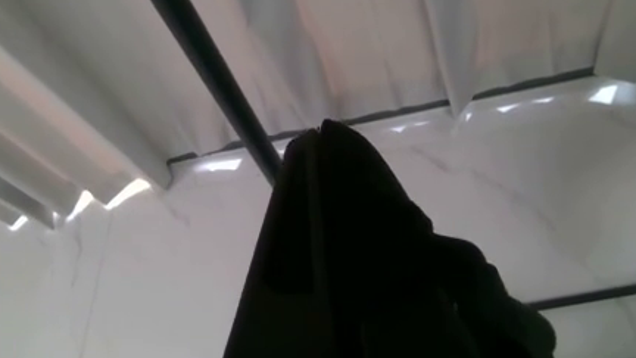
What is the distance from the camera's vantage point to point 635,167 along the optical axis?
47.14 inches

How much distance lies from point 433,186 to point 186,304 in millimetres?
747

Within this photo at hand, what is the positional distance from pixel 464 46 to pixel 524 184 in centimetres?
38.5

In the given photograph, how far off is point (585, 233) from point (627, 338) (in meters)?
0.23

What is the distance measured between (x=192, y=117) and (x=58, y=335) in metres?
0.75

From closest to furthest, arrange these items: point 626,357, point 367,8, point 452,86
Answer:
1. point 626,357
2. point 367,8
3. point 452,86

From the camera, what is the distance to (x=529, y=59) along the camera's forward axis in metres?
1.31

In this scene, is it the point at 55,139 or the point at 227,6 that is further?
the point at 55,139

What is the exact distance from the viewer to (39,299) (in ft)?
4.68

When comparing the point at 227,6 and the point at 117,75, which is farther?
the point at 117,75

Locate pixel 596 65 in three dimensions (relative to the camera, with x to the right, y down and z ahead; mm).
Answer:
(740, -303, 1298)

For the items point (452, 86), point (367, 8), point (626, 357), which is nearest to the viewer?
point (626, 357)

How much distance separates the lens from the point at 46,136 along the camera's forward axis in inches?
51.16

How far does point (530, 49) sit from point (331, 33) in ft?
1.75

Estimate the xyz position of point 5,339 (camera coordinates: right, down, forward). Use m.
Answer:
(-0.949, 0.489, 1.385)

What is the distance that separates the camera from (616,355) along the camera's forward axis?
101.7cm

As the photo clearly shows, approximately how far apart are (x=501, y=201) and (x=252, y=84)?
0.72 meters

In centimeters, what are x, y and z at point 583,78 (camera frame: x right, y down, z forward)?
(72.1, -27.4, 132.8)

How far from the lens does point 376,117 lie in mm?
1438

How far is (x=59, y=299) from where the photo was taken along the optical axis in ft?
4.62

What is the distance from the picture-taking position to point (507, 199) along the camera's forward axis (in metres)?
1.24

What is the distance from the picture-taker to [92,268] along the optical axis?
1.44 metres
